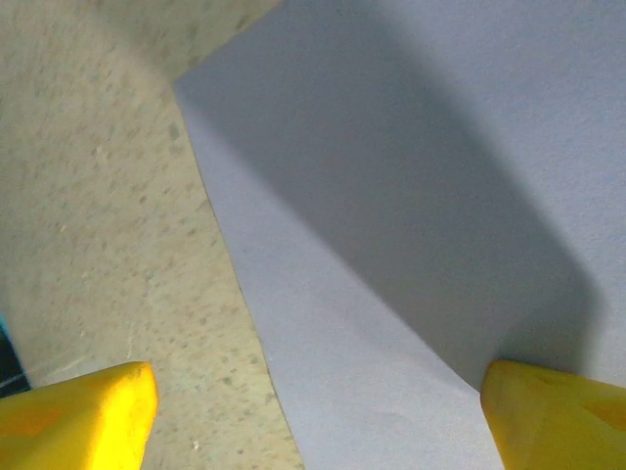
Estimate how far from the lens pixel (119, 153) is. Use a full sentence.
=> The camera depth at pixel (119, 153) is 162 mm.
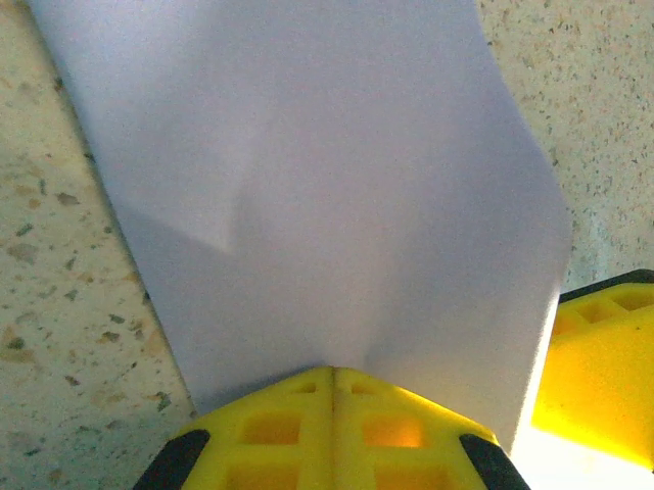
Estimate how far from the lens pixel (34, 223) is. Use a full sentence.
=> The camera depth at pixel (34, 223) is 60 mm.
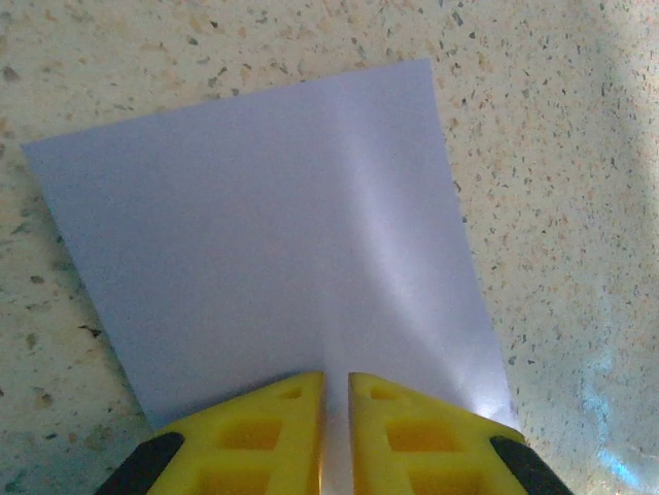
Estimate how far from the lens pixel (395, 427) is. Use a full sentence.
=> The camera depth at pixel (395, 427) is 70 mm.
